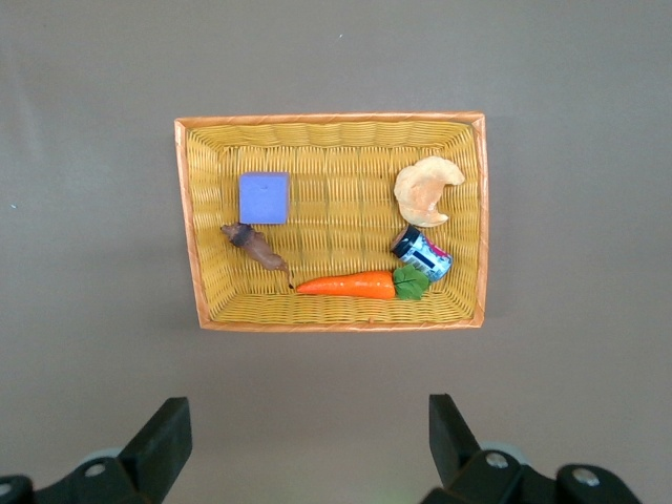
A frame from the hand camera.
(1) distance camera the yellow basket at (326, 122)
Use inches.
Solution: The depth of the yellow basket at (326, 122) is 19.7 inches.
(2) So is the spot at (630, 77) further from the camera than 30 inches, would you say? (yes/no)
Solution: no
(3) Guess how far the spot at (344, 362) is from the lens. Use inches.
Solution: Along the camera's viewing axis, the spot at (344, 362) is 24.6 inches out.
